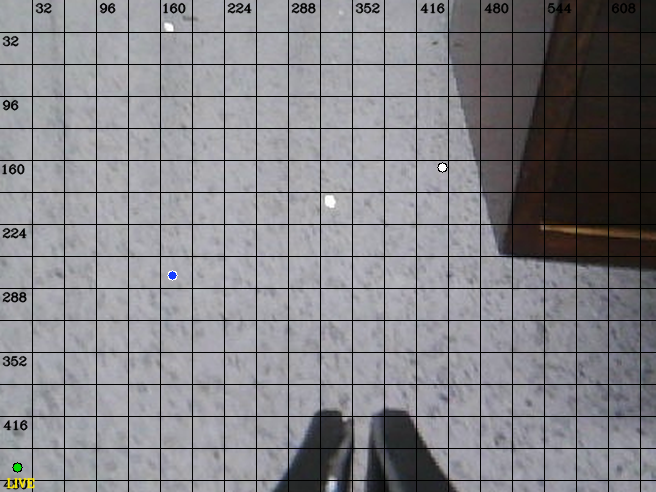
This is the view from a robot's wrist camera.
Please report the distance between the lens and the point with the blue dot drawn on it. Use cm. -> I'd estimate 24.4 centimeters.
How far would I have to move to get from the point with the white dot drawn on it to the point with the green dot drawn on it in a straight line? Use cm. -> Best guess: 20.7 centimeters.
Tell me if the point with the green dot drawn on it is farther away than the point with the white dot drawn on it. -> no
